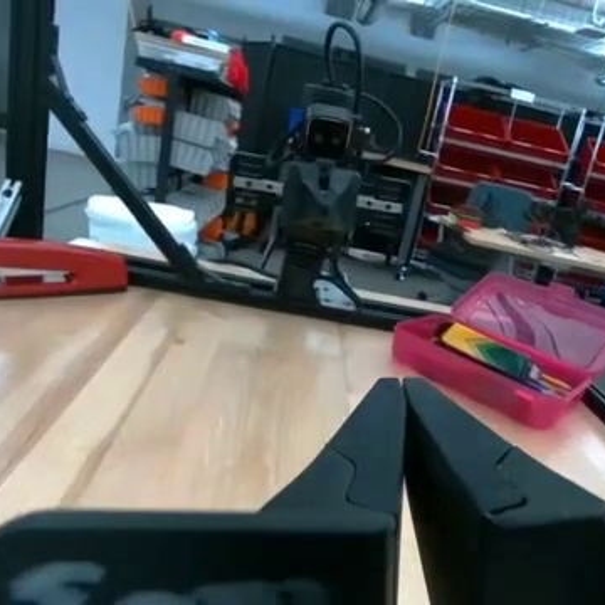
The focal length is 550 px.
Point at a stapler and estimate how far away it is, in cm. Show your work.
Location: (15, 268)
Edge pixels: (38, 241), (41, 297)
Size in the image = sqrt((41 - 38)**2 + (297 - 241)**2) = 56 px
Physical size ~ 6.2 cm
Depth = focal length * physical size / size in the image = 550 * 6.2 / 56 = 60.9 cm
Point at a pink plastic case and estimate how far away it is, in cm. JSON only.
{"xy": [535, 318], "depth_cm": 77.5}
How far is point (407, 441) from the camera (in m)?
0.085
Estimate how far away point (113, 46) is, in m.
4.199
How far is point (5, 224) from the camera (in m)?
0.645
